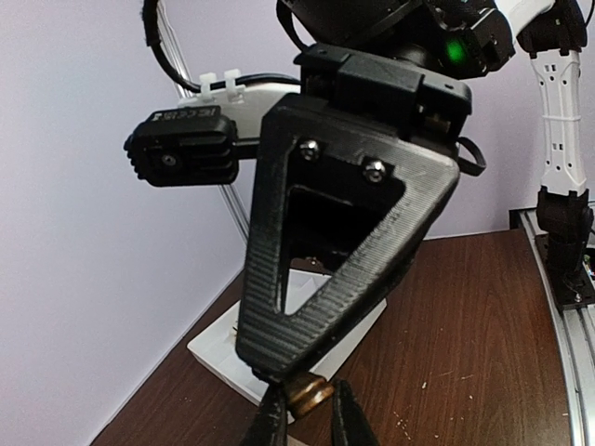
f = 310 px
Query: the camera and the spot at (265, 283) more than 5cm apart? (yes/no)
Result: Yes.
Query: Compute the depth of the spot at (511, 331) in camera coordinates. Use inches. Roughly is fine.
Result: ~14in.
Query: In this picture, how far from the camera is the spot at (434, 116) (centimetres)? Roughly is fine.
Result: ~10cm.
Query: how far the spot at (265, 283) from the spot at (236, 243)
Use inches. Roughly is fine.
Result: ~33in.
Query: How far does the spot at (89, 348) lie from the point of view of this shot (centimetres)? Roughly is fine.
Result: ~48cm.
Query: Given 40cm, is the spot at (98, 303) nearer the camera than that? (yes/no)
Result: No.
